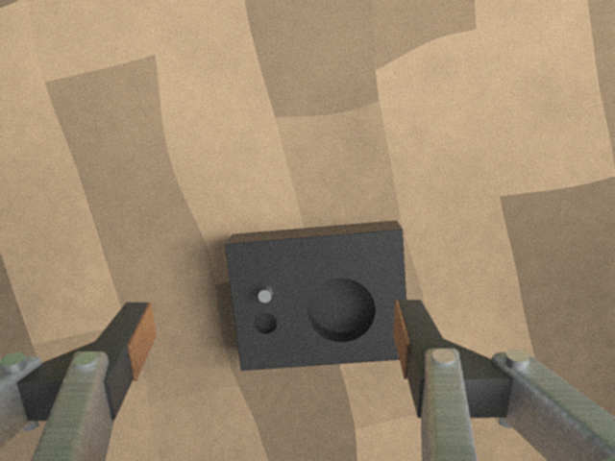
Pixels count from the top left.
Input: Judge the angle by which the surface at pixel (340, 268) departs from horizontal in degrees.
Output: roughly 0°
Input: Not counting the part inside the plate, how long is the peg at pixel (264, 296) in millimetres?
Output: roughly 7 millimeters
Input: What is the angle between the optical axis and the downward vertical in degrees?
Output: roughly 12°
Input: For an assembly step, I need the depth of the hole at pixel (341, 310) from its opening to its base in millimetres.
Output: roughly 13 millimeters
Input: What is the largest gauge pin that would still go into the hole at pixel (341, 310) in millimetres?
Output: roughly 35 millimeters
